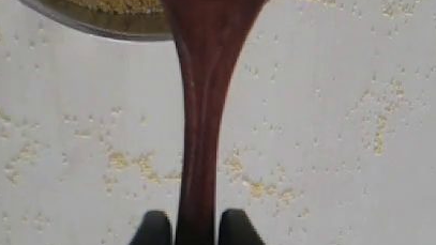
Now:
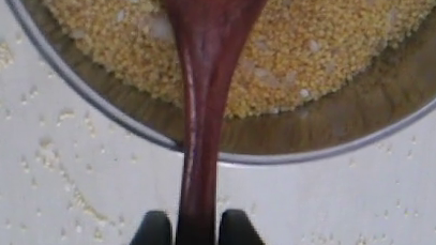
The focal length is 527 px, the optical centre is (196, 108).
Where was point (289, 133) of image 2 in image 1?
[156, 24]
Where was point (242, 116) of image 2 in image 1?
[120, 12]
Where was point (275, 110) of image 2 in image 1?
[148, 11]
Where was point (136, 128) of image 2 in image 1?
[28, 2]
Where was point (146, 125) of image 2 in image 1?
[36, 1]
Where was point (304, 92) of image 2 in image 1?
out of view
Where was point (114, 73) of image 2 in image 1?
out of view
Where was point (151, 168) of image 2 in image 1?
[53, 77]
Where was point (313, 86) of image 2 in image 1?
out of view
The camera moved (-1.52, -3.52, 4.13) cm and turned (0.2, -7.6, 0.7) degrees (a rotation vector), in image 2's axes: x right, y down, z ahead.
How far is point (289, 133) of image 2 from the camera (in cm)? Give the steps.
Same point in image 1: (156, 24)
Lens distortion: small
Without the rotation = (156, 24) rotated by (-0.2, 7.6, -0.7) degrees = (225, 26)
Shift in y = 26 - 133 = -107 px
Pixels from centre = 26 - 108 = -82 px
Depth = (focal length * move down - pixels from centre * move ahead) / shift = (527 * (-3.52) - (-82) * 4.13) / (-107) = (-1855.04 - (-338.66)) / (-107) = -1516.38 / (-107) = 14.2 cm
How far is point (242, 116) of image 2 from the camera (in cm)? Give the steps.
Same point in image 1: (120, 12)
Lens distortion: small
Without the rotation = (120, 12) rotated by (-0.2, 7.6, -0.7) degrees = (189, 15)
Shift in y = 15 - 116 = -101 px
Pixels from centre = 15 - 108 = -93 px
Depth = (focal length * move down - pixels from centre * move ahead) / shift = (527 * (-3.52) - (-93) * 4.13) / (-101) = (-1855.04 - (-384.09)) / (-101) = -1470.95 / (-101) = 14.6 cm
